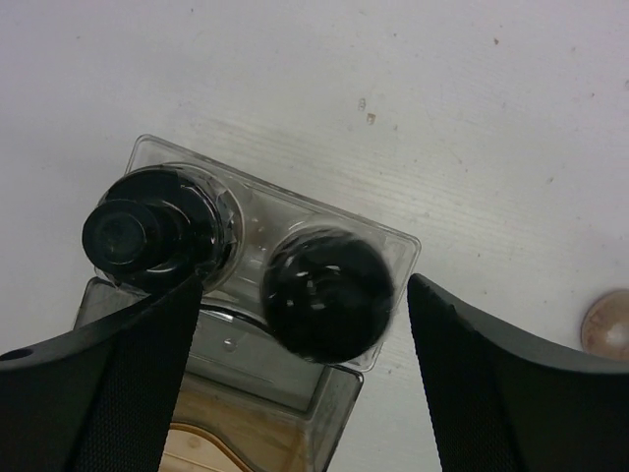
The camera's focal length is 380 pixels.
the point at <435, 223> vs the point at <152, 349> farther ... the point at <435, 223>
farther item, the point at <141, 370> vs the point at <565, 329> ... the point at <565, 329>
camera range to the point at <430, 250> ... 0.271 meters
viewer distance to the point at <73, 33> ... 0.251 meters
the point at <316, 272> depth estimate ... 0.147 meters
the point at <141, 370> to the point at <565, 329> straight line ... 0.292 meters
